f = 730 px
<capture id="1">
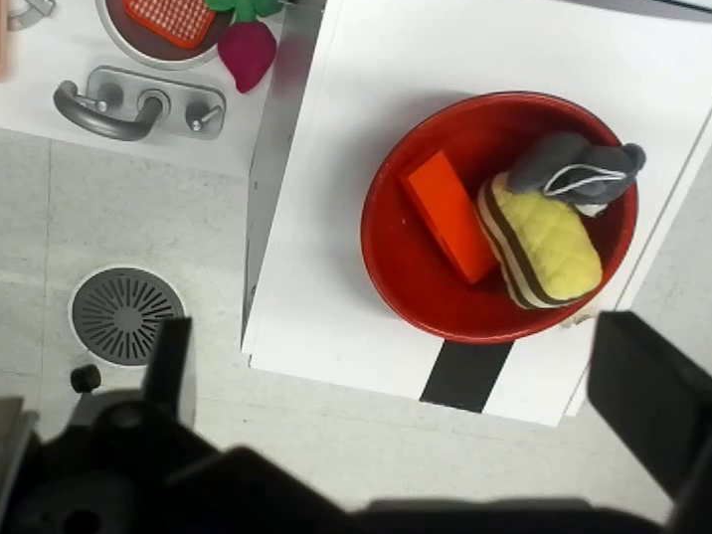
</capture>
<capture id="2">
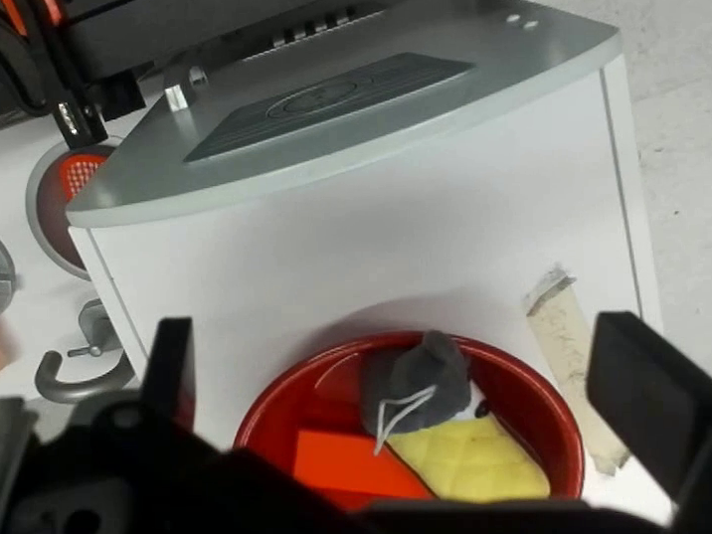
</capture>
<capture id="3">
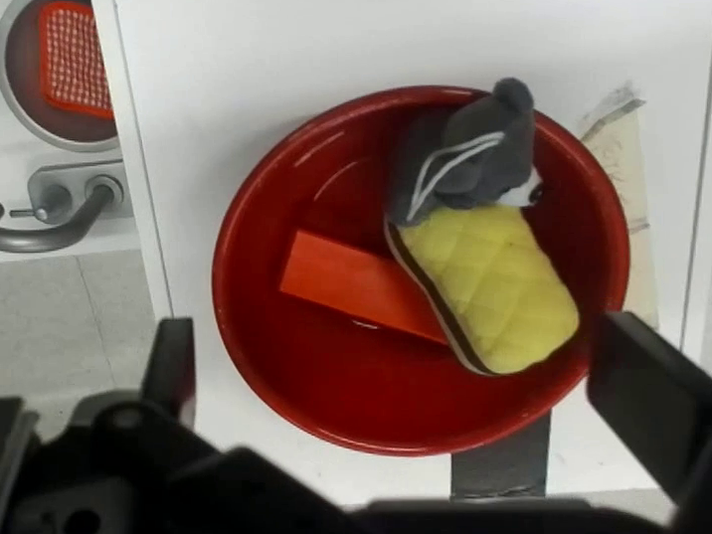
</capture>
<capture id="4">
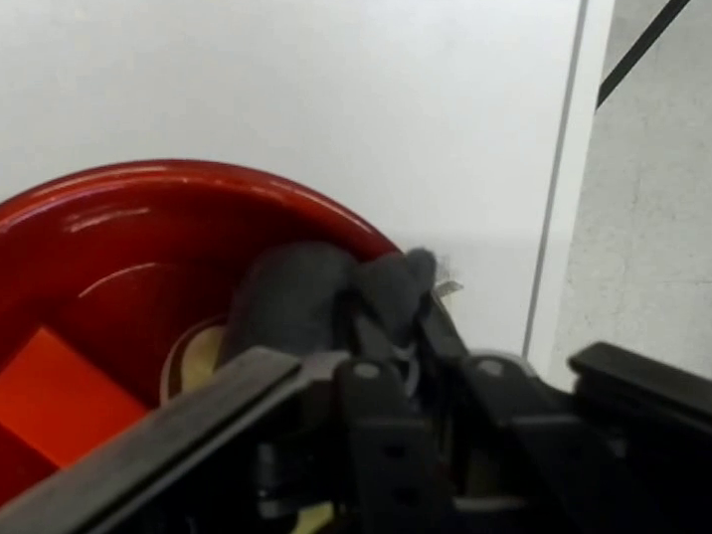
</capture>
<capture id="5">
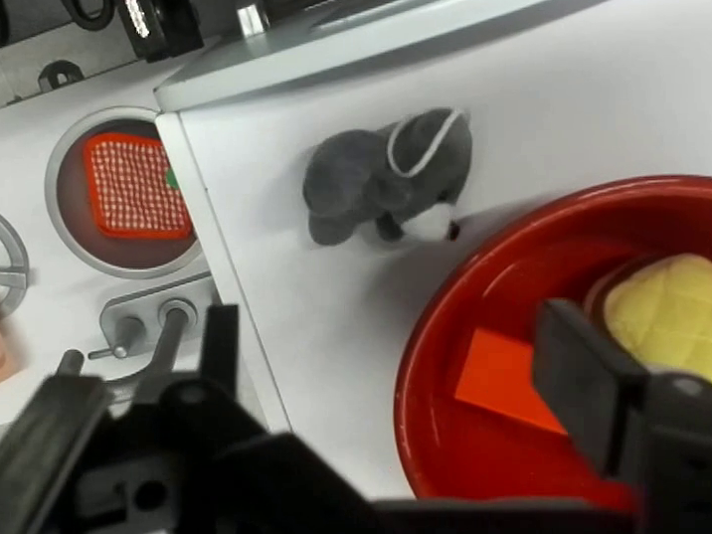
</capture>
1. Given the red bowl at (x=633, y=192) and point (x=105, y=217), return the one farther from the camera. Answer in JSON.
{"estimate": "point (x=105, y=217)"}
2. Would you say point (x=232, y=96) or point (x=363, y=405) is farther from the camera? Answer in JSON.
{"estimate": "point (x=363, y=405)"}
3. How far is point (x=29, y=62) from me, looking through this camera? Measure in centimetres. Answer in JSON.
{"estimate_cm": 94.1}
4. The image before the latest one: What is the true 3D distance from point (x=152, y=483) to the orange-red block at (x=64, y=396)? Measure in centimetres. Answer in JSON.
{"estimate_cm": 12.4}
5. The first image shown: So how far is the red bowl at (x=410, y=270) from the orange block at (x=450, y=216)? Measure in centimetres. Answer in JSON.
{"estimate_cm": 4.7}
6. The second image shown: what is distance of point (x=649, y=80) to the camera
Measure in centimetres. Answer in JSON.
{"estimate_cm": 122.0}
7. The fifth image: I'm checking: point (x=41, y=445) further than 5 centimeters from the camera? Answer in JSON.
{"estimate": true}
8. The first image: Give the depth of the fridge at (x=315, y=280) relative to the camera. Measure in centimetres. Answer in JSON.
{"estimate_cm": 50.9}
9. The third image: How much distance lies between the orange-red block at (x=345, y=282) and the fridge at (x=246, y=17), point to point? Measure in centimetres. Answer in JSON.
{"estimate_cm": 11.9}
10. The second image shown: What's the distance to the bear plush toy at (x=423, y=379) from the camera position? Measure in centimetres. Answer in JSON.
{"estimate_cm": 29.2}
